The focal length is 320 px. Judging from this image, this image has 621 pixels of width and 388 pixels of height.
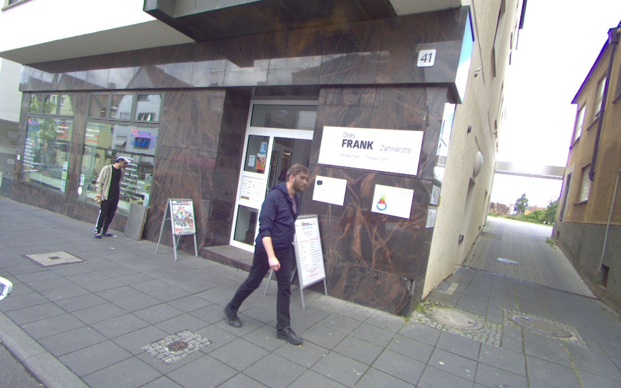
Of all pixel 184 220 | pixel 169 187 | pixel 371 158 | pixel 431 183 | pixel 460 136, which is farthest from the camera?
pixel 169 187

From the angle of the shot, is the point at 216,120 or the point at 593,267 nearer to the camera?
the point at 216,120

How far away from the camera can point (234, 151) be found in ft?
20.1

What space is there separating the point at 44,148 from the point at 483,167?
534 inches

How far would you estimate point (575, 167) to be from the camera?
44.1 ft

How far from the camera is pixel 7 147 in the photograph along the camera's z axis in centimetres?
1443

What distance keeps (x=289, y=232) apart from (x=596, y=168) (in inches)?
454

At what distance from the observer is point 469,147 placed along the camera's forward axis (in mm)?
6338

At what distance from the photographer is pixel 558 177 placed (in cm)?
1595

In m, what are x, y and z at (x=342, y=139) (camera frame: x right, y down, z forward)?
(0.43, -0.86, 4.55)

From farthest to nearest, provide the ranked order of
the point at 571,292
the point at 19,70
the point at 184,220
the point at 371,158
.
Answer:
the point at 19,70, the point at 571,292, the point at 184,220, the point at 371,158

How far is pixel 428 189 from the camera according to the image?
12.7 ft

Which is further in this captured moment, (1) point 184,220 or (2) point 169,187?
(2) point 169,187

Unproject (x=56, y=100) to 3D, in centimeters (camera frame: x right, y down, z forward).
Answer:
(-872, -337, 1089)

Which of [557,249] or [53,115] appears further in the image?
[557,249]

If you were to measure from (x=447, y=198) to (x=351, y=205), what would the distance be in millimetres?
1669

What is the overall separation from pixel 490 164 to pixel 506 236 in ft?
12.6

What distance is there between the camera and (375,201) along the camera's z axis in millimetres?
4257

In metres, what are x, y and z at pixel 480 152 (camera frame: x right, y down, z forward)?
(4.39, -1.25, 8.34)

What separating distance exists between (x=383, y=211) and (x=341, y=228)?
2.06 feet

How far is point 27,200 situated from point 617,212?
16508 mm

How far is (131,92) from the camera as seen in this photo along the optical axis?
7.32m

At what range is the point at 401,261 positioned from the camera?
4.01 metres
